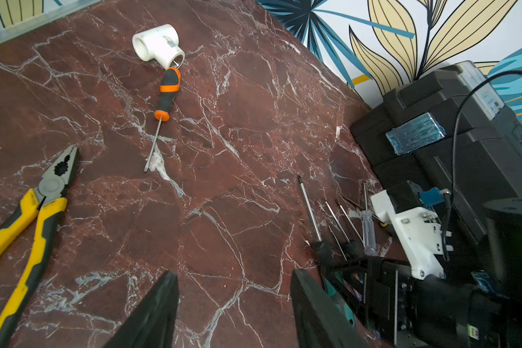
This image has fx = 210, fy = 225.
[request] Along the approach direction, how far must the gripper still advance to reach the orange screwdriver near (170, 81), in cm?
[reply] Around 25.4 centimeters to go.
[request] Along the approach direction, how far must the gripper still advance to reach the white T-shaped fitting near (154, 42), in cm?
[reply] Around 27.9 centimeters to go.
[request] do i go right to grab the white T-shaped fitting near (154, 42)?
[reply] nope
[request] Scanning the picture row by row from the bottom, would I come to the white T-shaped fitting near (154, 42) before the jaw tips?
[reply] Nope.
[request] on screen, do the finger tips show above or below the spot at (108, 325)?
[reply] The finger tips appear above the spot at (108, 325) in the photo.
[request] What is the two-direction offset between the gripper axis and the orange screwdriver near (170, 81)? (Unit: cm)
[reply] The in-plane displacement from the gripper axis to the orange screwdriver near (170, 81) amounts to 9.0 centimeters to the left and 4.3 centimeters up.
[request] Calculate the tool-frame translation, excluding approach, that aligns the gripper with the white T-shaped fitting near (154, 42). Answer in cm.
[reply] Move 11.5 centimeters to the left and 8.9 centimeters up.
